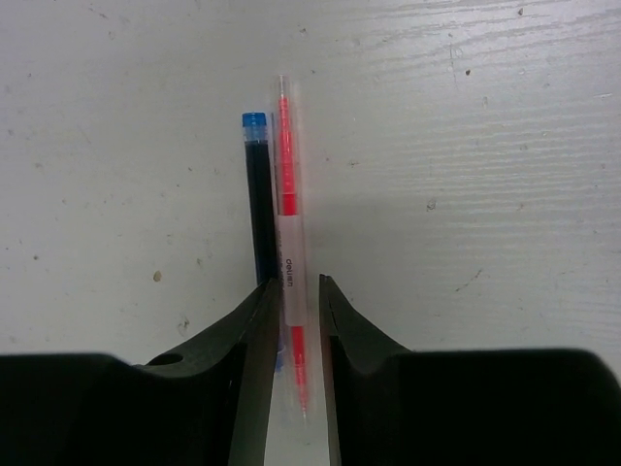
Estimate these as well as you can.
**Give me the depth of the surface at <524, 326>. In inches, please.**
6.0 in

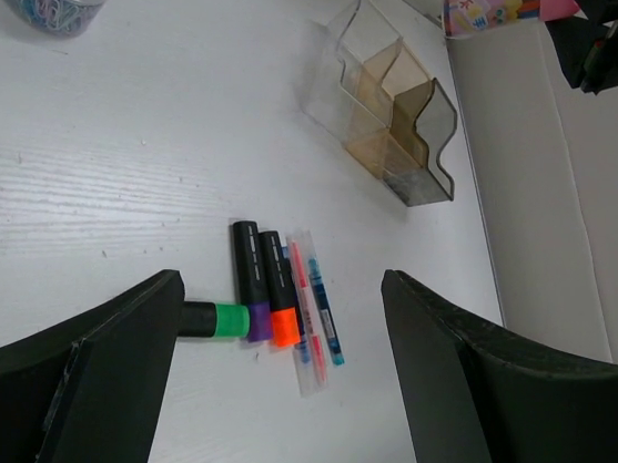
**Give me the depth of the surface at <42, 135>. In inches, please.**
11.0 in

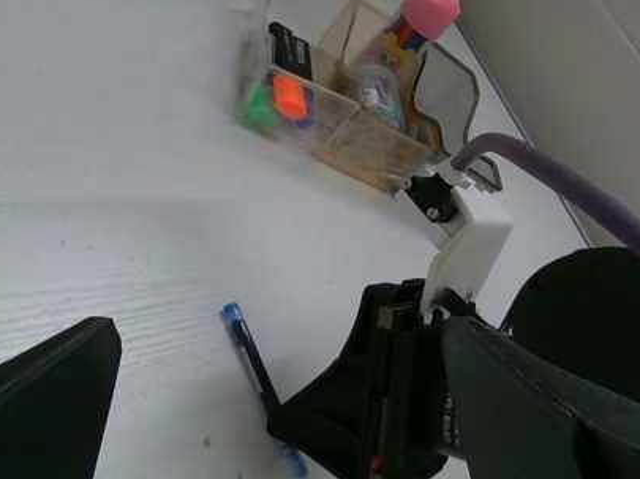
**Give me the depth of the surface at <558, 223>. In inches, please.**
28.6 in

